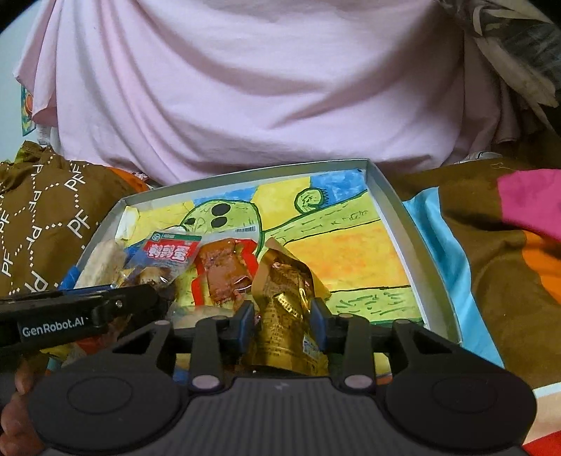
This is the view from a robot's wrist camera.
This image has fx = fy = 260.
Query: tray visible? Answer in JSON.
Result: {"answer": true}
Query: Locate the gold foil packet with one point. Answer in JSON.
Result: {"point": [284, 291]}
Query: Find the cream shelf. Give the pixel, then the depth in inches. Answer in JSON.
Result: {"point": null, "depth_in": null}
